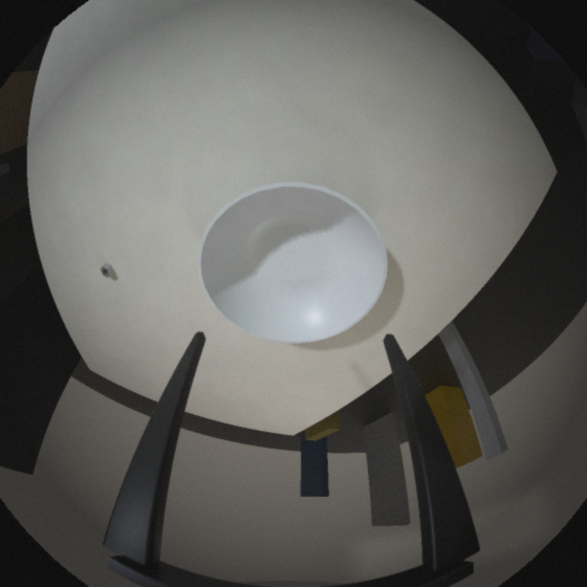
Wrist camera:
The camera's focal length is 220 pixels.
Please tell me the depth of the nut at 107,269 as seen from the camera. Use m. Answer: 0.209 m
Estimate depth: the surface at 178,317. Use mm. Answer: 267 mm
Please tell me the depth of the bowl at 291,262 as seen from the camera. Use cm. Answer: 20.9 cm
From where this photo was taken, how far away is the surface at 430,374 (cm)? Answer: 180.4 cm
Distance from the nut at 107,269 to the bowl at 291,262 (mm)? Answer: 231 mm
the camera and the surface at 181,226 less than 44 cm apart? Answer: yep
